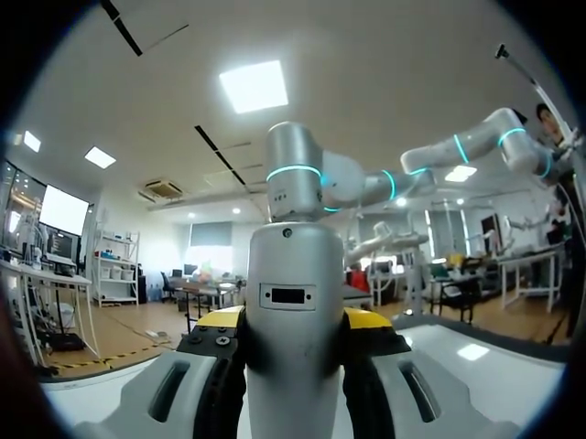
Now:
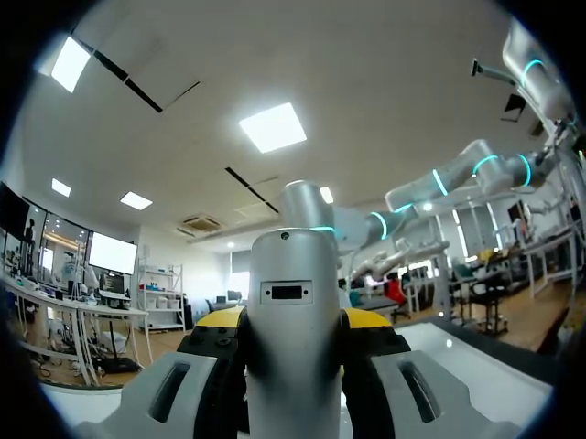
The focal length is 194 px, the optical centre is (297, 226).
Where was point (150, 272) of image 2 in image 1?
[107, 238]
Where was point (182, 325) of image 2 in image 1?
[135, 298]
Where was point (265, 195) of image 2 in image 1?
[233, 162]
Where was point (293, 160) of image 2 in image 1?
[269, 127]
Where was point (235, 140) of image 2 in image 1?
[211, 95]
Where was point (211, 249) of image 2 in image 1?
[171, 218]
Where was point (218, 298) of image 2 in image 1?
[174, 271]
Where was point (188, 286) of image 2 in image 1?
[143, 256]
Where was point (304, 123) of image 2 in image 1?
[289, 85]
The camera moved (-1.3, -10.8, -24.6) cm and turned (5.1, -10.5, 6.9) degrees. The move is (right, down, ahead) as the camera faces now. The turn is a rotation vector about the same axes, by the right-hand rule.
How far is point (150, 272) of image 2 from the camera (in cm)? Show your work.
Match in image 1: (107, 238)
Lens distortion: too large to triangulate
Depth by eye ≈ 350.1 cm
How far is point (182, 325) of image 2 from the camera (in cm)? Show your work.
Match in image 1: (135, 298)
Lens distortion: too large to triangulate
Depth by eye ≈ 375.4 cm
